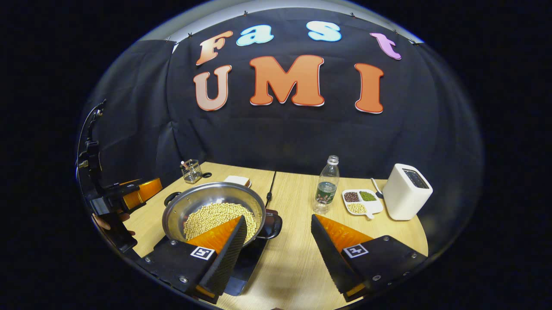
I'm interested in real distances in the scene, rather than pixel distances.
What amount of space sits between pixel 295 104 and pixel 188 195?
54.9 cm

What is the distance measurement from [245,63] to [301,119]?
1.349 ft

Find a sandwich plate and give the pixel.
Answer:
(238, 181)

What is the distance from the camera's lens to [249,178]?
25.09 inches

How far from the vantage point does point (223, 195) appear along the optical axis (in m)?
0.375

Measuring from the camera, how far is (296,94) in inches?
20.27

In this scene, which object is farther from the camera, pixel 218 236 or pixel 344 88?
pixel 344 88

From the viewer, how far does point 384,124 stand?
472mm

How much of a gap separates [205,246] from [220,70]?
2.596 feet

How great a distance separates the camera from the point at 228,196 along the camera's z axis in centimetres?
37.4

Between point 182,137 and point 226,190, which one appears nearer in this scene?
point 226,190

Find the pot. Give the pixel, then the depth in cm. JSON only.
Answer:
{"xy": [202, 198], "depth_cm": 36.0}

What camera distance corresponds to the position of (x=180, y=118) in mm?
727

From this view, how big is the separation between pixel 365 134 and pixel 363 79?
0.946 ft

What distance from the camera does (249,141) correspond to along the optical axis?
2.244 feet

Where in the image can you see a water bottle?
[326,185]

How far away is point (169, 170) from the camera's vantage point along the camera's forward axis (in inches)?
34.28

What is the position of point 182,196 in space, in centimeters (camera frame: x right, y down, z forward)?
(-25.0, 8.6, 32.5)

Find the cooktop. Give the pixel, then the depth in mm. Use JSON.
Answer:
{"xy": [248, 262], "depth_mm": 226}

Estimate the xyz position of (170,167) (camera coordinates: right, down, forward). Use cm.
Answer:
(-76.8, -1.0, 86.2)

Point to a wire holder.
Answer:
[191, 171]

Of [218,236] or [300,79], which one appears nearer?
[218,236]

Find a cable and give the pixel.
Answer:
(269,193)
